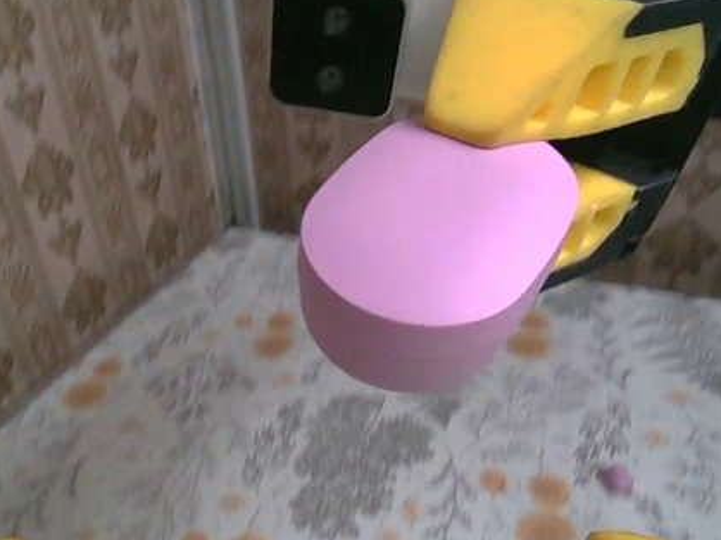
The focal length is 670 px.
I want to know how far the case at (x=432, y=270) is from the camera. About 10.7 cm
I want to know how far point (x=658, y=485) is from the camera. About 48.9 cm
I want to know how far point (x=570, y=475) is from the camera. About 49.8 cm
I want to know how far point (x=61, y=392) is from the camera. About 59.0 cm
